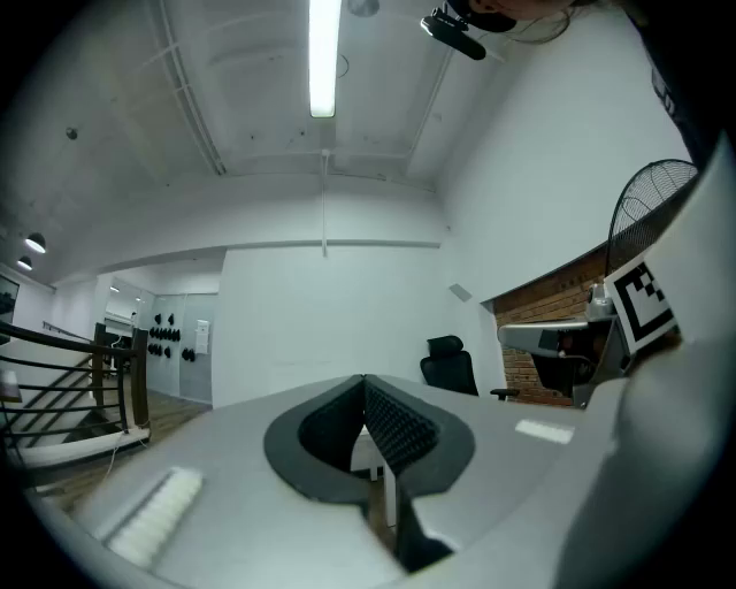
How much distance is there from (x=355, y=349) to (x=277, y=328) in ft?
2.23

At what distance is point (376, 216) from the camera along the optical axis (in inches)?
70.56

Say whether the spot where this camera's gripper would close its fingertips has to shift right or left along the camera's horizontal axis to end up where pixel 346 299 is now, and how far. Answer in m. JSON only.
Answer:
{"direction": "left", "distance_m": 0.169}

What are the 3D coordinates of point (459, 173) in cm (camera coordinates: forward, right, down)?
(164.7, 110.4, -139.5)

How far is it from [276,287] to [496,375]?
2216 mm

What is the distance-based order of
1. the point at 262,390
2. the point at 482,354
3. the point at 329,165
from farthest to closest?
the point at 329,165 → the point at 482,354 → the point at 262,390

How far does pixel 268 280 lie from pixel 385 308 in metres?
1.10

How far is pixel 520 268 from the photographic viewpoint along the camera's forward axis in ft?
3.56

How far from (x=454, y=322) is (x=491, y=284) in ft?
1.67

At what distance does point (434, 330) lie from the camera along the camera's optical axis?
1.55 metres

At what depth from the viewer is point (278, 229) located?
1.58m

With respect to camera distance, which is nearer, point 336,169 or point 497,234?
point 497,234

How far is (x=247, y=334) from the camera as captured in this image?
1.29 m

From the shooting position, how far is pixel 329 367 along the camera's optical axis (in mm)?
1316

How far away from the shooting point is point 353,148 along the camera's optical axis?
177.4 cm

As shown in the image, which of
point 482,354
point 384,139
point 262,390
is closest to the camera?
point 262,390

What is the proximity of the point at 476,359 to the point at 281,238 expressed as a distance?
2201 mm

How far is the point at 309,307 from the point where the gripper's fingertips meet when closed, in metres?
1.42

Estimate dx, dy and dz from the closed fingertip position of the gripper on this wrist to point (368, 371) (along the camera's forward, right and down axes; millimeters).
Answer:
(1241, 22, 595)

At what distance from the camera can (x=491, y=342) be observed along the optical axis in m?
1.44

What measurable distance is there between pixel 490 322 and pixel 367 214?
5.567 ft

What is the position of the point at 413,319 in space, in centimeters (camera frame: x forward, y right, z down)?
(155.4, 44.7, 25.0)

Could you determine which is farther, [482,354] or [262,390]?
[482,354]

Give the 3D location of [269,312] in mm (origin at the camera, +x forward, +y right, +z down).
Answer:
(1379, -819, 174)

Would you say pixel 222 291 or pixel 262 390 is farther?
pixel 222 291

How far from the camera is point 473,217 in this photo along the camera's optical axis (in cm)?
153.6

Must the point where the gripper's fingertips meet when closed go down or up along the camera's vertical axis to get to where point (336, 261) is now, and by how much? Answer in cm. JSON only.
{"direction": "up", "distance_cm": 34.4}
